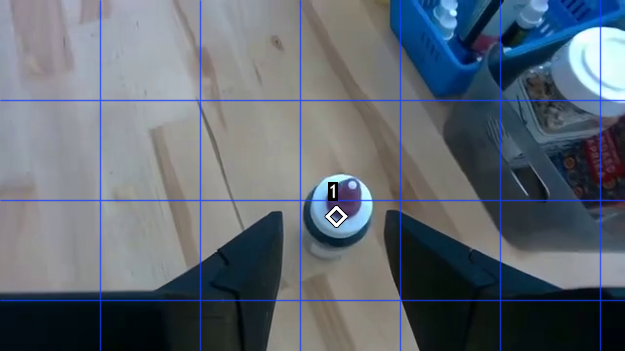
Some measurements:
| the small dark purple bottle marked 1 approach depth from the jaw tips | 0.027 m |
